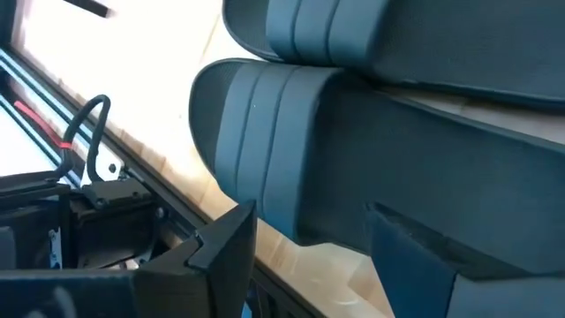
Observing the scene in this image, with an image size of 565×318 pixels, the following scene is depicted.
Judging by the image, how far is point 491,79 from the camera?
12.6cm

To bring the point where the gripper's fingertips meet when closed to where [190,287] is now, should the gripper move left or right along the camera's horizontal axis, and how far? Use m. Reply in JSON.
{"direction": "left", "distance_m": 0.027}

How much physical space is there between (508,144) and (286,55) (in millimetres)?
115

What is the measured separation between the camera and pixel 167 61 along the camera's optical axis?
9.64 inches

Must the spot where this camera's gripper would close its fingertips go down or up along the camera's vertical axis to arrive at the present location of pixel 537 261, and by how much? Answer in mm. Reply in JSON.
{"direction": "down", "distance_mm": 25}

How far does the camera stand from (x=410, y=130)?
0.15 m

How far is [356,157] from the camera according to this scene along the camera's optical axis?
0.513 feet

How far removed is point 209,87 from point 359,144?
4.59 inches

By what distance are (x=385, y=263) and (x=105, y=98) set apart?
0.28m

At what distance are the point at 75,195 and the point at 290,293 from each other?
166 mm

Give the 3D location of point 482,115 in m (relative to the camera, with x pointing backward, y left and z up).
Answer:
(-0.145, -0.101, 0.024)

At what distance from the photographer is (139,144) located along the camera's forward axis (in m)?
0.27

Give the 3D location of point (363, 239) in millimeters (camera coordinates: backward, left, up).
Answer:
(-162, -44, -44)

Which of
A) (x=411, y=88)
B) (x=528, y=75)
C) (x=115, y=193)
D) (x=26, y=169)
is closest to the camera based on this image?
(x=528, y=75)

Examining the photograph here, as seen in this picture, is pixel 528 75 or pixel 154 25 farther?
pixel 154 25

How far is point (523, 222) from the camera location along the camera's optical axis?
0.13m

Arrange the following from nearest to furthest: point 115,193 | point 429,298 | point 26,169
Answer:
point 429,298 → point 115,193 → point 26,169

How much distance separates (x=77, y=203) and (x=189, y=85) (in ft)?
0.39

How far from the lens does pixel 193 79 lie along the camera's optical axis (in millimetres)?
233

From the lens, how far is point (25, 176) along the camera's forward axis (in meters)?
0.18

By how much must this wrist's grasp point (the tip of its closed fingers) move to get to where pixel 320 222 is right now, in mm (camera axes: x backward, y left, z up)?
(-54, -10, -15)

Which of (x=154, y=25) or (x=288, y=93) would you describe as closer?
(x=288, y=93)

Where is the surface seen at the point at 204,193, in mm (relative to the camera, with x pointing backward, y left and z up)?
(-239, 67, -27)

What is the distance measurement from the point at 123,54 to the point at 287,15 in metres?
0.20

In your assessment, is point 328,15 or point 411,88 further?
point 411,88

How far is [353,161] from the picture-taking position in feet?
0.52

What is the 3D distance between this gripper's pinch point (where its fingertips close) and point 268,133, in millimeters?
52
